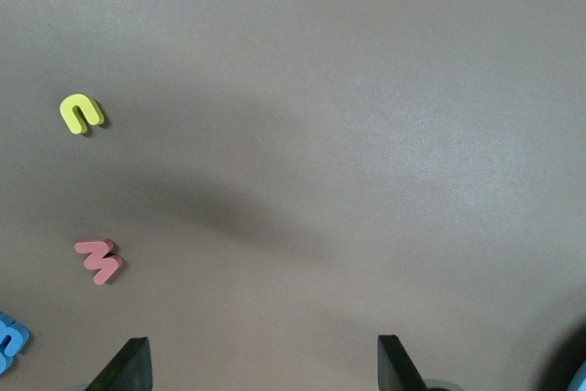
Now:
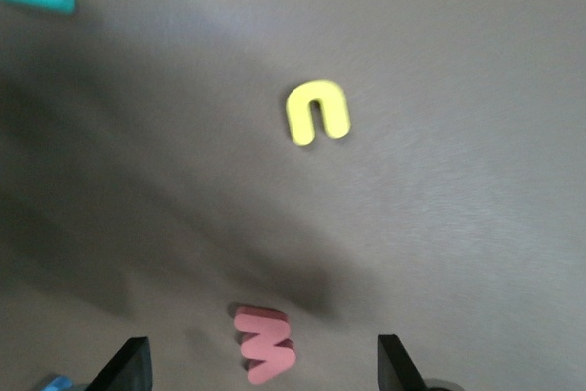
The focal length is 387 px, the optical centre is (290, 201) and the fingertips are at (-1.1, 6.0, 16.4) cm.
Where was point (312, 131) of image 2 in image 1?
[85, 124]
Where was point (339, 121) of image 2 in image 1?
[93, 115]
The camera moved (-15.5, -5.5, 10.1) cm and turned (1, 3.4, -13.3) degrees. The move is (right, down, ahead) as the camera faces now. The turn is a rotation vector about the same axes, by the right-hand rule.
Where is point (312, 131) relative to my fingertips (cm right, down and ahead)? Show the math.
Match in image 1: (85, 124)
Lens distortion: small
Corrected for the turn = (85, 124) rotated by (-1, -3.4, 13.3) degrees = (79, 80)
Parallax in x = 79 − 312 = -233 px
Pixels from centre = 79 − 290 = -211 px
Depth = (focal length × move right − pixels from centre × move ahead) ÷ parallax = (387 × (-15.5) − (-211) × 10.1) ÷ (-233) = (-5998.5 − (-2131.1)) ÷ (-233) = -3867.4 ÷ (-233) = 16.6 cm
Right of the camera = (x − centre x) × depth ÷ focal length = (312 − 290) × 16.6 ÷ 387 = 0.9 cm
Down from the camera = (y − centre y) × depth ÷ focal length = (131 − 201) × 16.6 ÷ 387 = -3.0 cm
From the fingertips = (right, down, depth) − fingertips = (0.9, -3.0, 16.6) − (-1.1, 6.0, 16.4) = (2.0, -9.0, 0.2) cm
If I closed now, would that point be between the fingertips? no
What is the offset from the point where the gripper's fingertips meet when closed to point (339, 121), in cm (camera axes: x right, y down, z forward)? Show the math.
Match in image 1: (93, 115)
Lens distortion: small
Corrected for the turn = (93, 115) rotated by (-1, -3.4, 13.3) degrees = (90, 73)
Parallax in x = 90 − 339 = -249 px
Pixels from centre = 90 − 290 = -200 px
Depth = (focal length × move right − pixels from centre × move ahead) ÷ parallax = (387 × (-15.5) − (-200) × 10.1) ÷ (-249) = (-5998.5 − (-2020)) ÷ (-249) = -3978.5 ÷ (-249) = 16.0 cm
Right of the camera = (x − centre x) × depth ÷ focal length = (339 − 290) × 16.0 ÷ 387 = 2.0 cm
Down from the camera = (y − centre y) × depth ÷ focal length = (121 − 201) × 16.0 ÷ 387 = -3.3 cm
From the fingertips = (right, down, depth) − fingertips = (2.0, -3.3, 16.0) − (-1.1, 6.0, 16.4) = (3.1, -9.3, -0.4) cm
If I closed now, would that point be between the fingertips? no
